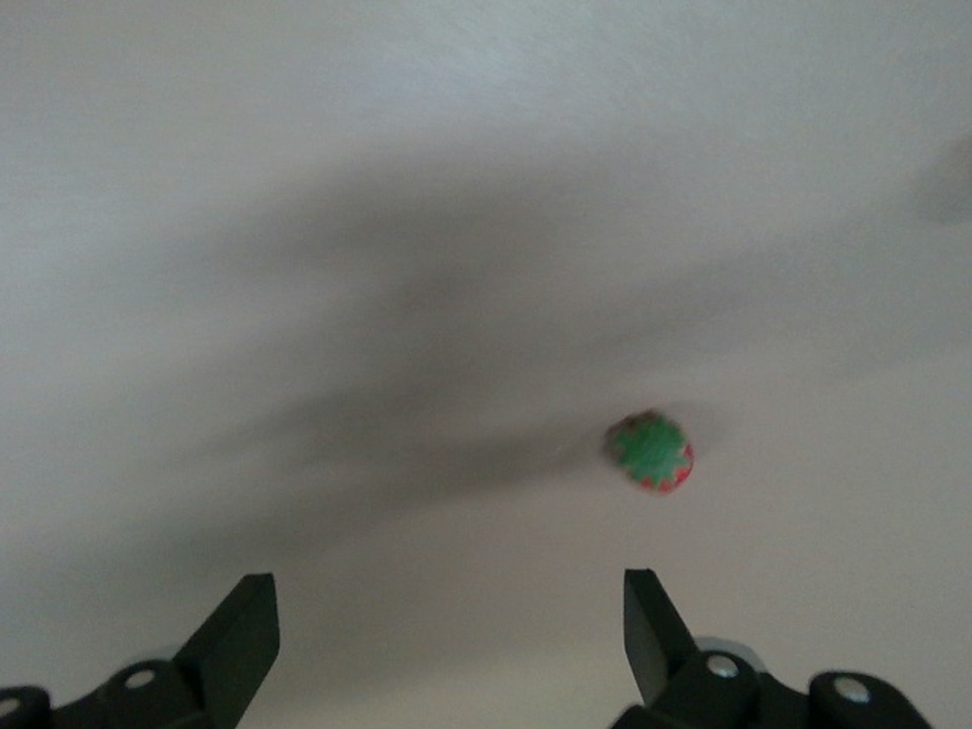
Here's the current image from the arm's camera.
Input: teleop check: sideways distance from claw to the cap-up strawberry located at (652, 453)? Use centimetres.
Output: 8.1 to the right
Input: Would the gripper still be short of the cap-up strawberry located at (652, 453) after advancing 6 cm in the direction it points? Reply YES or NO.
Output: YES
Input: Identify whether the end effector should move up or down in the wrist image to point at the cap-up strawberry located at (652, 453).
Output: up
